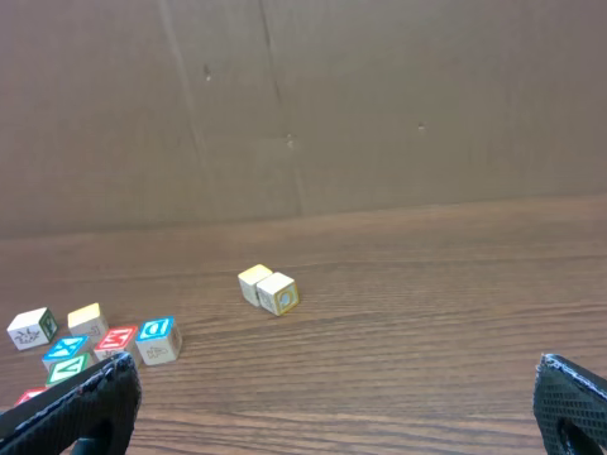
Suppose the small red-framed wooden cube at (116, 343) and the whitish block at (277, 288) switched positions. On which side of the whitish block at (277, 288) would the small red-framed wooden cube at (116, 343) then be, right or left? right
Would cropping away the left half of the photo leave the small red-framed wooden cube at (116, 343) in it? no
